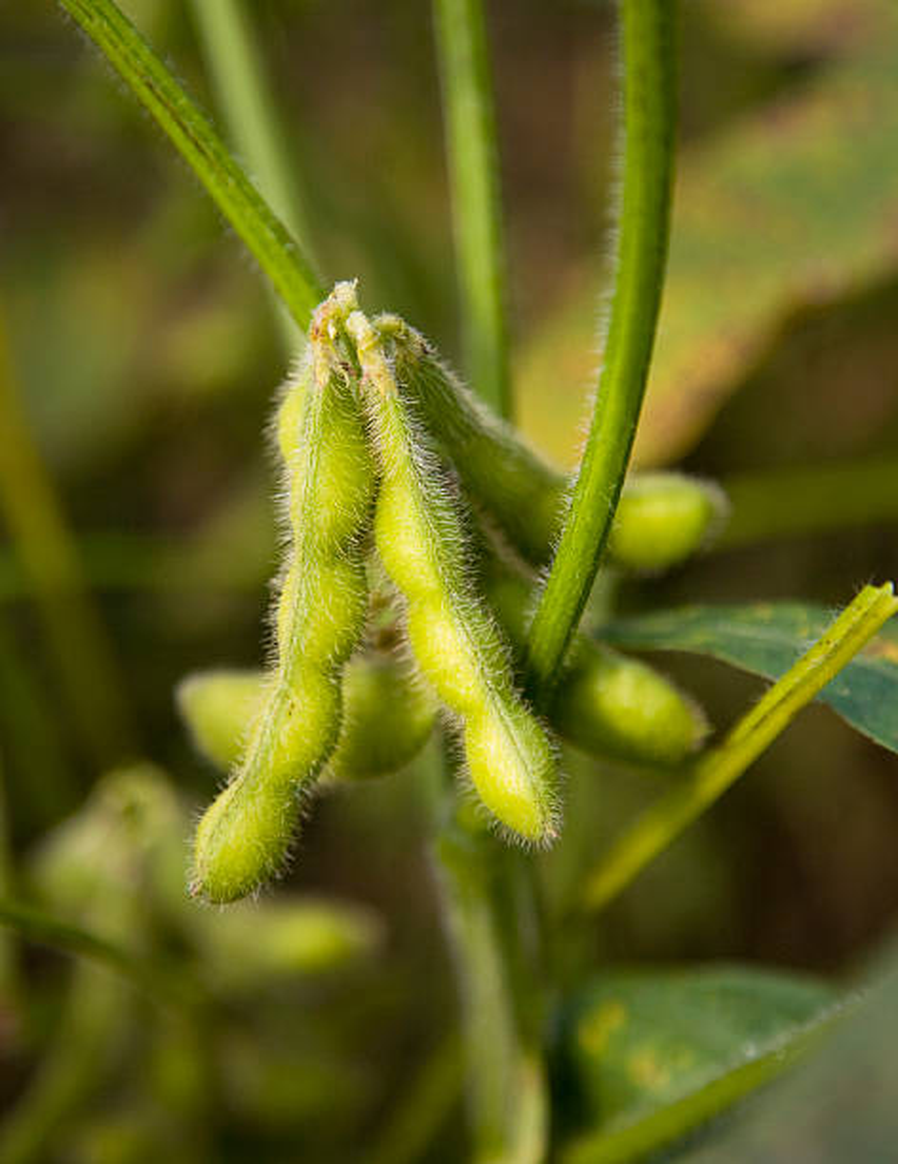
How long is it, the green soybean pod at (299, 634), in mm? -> 48 mm or so.
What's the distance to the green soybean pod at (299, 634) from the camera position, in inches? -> Roughly 6.5 in.
